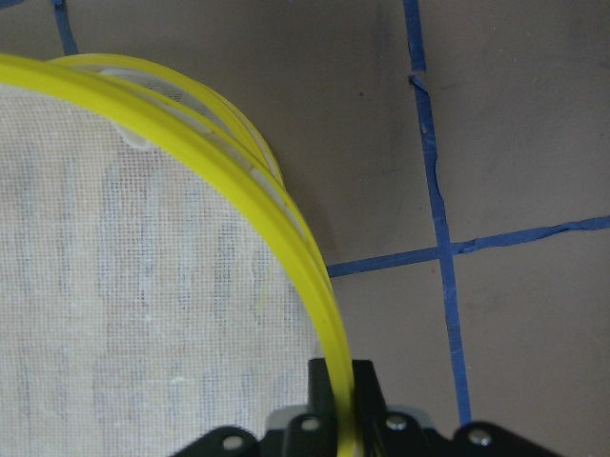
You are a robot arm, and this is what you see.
Along the camera's depth axis, how much farther is the point at (x=538, y=64) than the point at (x=120, y=121)? No need to be exact.
approximately 0.21 metres

Quick one: depth of the point at (x=324, y=189)? No need to be exact.
approximately 0.33 metres

Give me the range from the camera to the point at (x=548, y=310). No need to be exact.
approximately 0.35 metres

Could you estimate how far the point at (x=527, y=75) is from the camera? No need to be exact.
approximately 0.31 metres

Find the depth of the point at (x=493, y=407). No need to be exact.
approximately 0.36 metres

Depth to the point at (x=485, y=52), please. No need to be exact.
approximately 0.31 metres

Straight-line distance, the point at (x=485, y=52) to the point at (x=538, y=64)? No need to be exact.
approximately 0.04 metres

